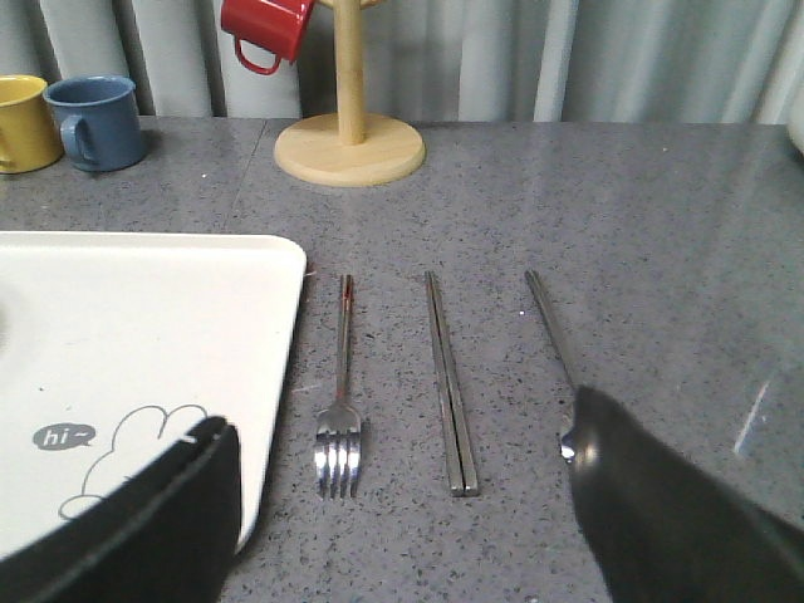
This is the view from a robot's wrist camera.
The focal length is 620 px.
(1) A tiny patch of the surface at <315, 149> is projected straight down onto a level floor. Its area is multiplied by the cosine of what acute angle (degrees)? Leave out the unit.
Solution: 1
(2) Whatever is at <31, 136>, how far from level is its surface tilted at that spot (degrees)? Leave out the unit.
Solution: 89
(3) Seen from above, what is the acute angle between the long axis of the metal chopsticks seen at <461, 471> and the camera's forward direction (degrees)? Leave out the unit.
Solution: 5
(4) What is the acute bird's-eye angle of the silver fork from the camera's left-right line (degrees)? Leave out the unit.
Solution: 87
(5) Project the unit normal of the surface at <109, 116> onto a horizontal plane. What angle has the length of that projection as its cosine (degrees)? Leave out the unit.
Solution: 1
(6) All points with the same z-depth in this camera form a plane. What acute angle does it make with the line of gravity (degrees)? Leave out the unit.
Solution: 39
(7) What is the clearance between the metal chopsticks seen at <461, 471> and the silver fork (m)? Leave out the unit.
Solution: 0.045
